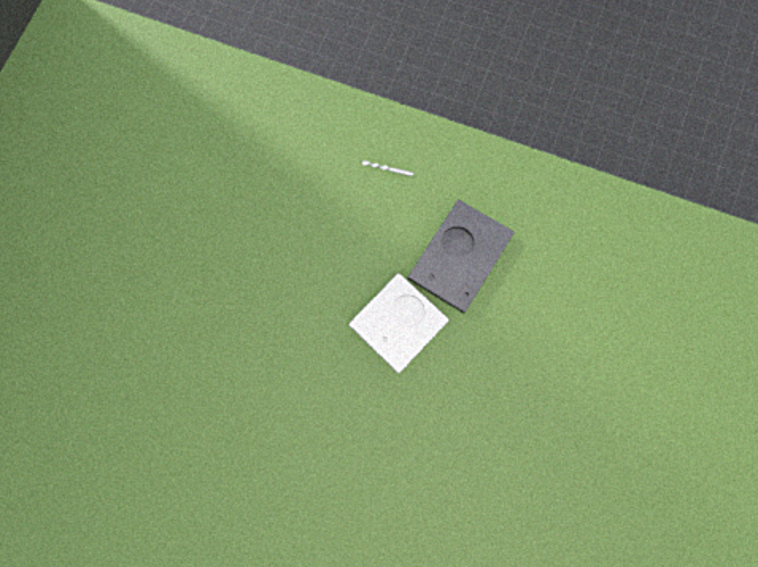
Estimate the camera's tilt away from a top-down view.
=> About 11°
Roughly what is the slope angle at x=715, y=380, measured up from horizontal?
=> About 0°
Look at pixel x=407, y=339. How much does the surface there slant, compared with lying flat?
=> About 0°
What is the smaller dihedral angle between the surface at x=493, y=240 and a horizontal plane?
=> About 0°
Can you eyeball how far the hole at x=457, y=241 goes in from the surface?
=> About 1 cm
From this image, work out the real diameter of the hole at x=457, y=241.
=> About 4 cm
